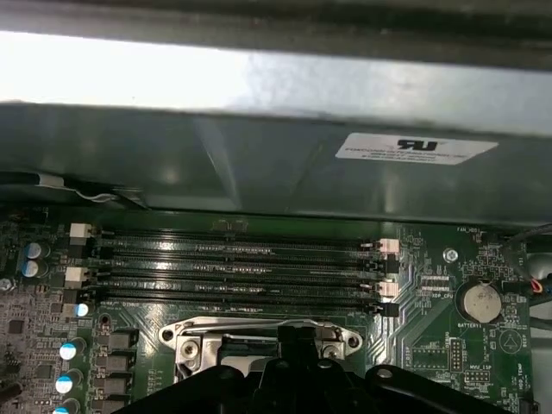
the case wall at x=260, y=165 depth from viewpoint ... 9 cm
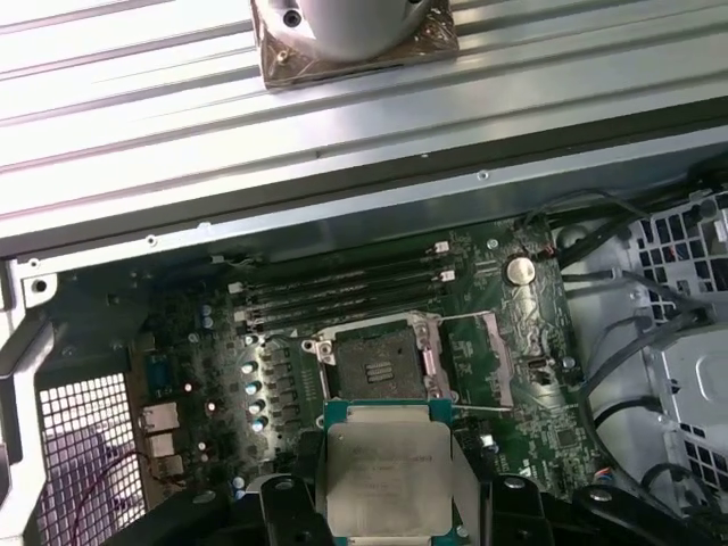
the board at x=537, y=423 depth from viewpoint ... 32 cm
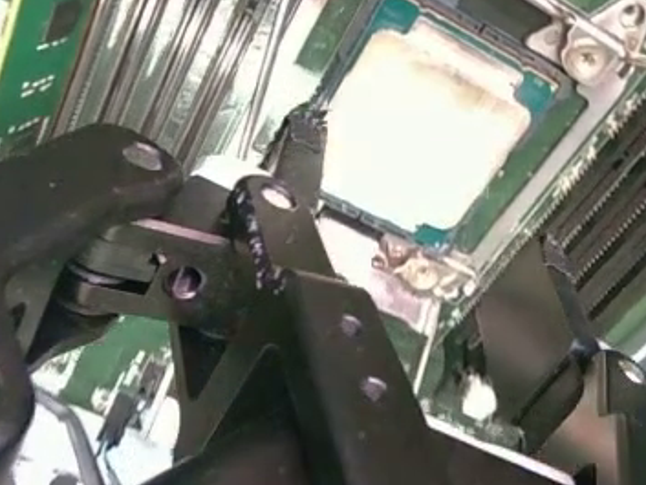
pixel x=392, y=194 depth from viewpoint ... 18 cm
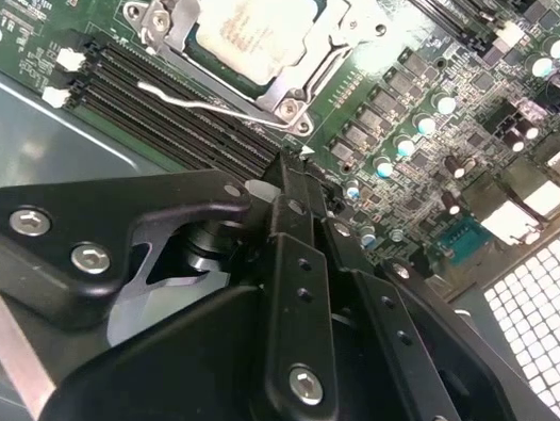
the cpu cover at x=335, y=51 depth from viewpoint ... 18 cm
